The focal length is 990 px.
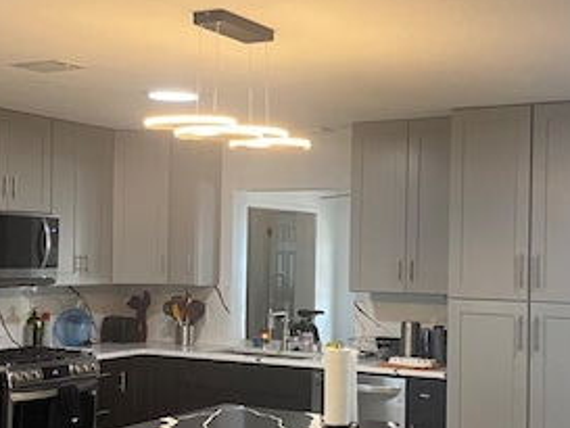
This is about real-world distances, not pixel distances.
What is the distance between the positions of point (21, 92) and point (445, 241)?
2.53 m

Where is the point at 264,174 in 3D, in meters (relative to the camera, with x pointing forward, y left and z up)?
(6.84, 0.14, 0.27)

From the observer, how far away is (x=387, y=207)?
5994 mm

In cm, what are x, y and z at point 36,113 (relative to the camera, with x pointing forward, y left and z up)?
(594, 149, 60)

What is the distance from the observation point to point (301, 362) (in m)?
5.93

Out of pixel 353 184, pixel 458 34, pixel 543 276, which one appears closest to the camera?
pixel 458 34

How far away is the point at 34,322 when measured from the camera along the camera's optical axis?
20.5ft

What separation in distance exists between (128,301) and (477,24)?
14.1ft

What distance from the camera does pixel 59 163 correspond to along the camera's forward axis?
6.19 m

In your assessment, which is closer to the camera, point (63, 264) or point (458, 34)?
point (458, 34)

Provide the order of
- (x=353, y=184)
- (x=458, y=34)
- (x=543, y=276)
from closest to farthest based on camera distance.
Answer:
(x=458, y=34) → (x=543, y=276) → (x=353, y=184)

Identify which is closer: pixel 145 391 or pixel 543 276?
pixel 543 276

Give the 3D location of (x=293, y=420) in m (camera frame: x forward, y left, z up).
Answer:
(3.85, -0.03, -0.81)

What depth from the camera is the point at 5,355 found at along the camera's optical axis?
18.7 feet

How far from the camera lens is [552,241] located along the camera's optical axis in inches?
203

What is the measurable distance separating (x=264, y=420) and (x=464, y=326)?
74.4 inches

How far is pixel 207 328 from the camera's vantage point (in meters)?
6.98

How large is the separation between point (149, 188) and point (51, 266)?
1023mm

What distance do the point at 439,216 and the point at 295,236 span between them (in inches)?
75.8

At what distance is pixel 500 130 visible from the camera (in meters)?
5.31

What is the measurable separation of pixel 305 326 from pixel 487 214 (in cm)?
169

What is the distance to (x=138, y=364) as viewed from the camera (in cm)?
642

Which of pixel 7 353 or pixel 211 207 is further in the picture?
pixel 211 207
